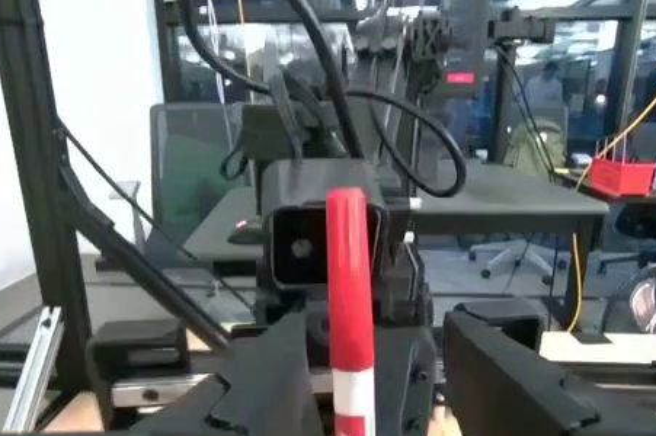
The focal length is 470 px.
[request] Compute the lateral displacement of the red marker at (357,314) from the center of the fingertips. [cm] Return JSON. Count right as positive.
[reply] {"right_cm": -0.5}
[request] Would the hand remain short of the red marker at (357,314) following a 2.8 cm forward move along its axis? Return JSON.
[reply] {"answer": false}
